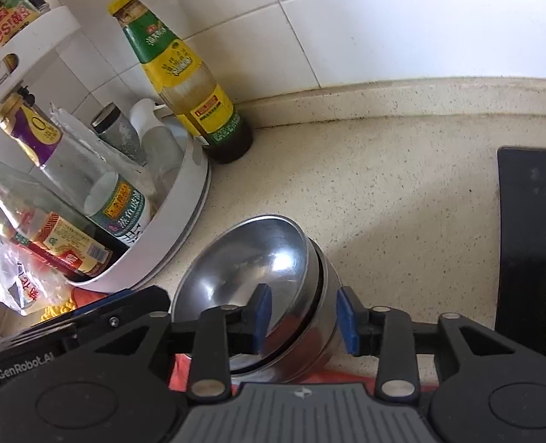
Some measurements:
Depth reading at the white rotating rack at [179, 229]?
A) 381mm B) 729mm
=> A
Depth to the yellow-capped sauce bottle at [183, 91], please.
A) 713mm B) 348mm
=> B
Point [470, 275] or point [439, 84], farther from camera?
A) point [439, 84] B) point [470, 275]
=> A
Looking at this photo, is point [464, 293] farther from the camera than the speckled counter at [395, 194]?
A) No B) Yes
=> A
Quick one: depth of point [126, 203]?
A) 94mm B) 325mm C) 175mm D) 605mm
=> B
